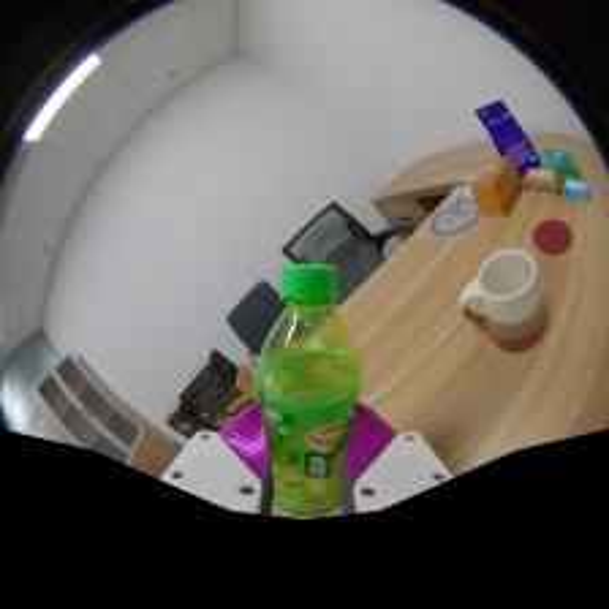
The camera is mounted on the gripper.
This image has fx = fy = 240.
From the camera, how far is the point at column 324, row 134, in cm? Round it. Around 131 centimetres
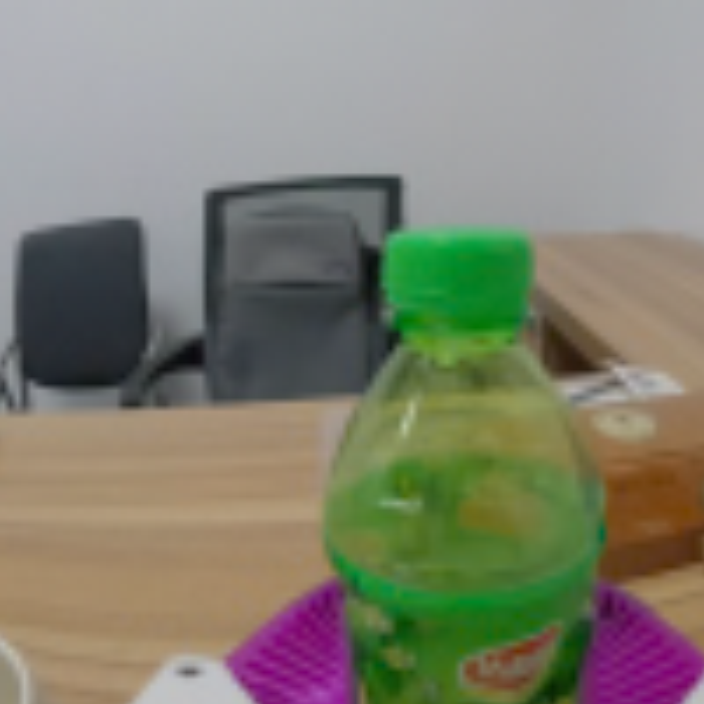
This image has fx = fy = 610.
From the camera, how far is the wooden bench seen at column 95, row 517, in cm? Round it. Around 33 centimetres
